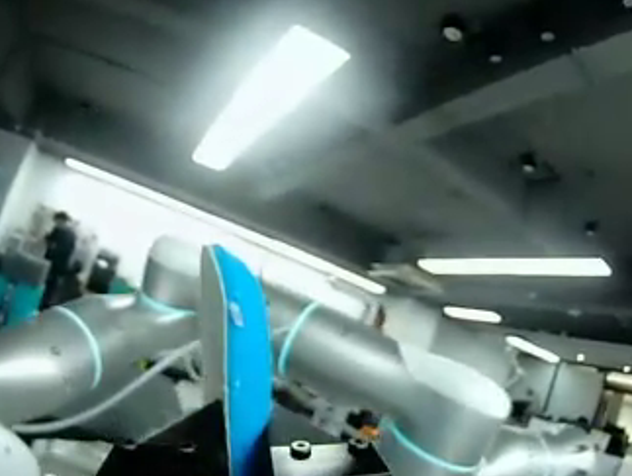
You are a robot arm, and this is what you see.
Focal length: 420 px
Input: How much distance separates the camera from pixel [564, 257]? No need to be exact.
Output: roughly 3.2 meters
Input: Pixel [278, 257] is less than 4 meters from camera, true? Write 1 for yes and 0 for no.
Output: 0
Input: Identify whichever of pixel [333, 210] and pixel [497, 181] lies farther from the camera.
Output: pixel [333, 210]
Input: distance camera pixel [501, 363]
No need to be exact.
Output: roughly 5.4 meters
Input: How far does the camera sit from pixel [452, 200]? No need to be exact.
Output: roughly 3.8 meters
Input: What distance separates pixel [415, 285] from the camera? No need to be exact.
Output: roughly 5.3 meters
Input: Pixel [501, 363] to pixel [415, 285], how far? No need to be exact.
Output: roughly 1.8 meters
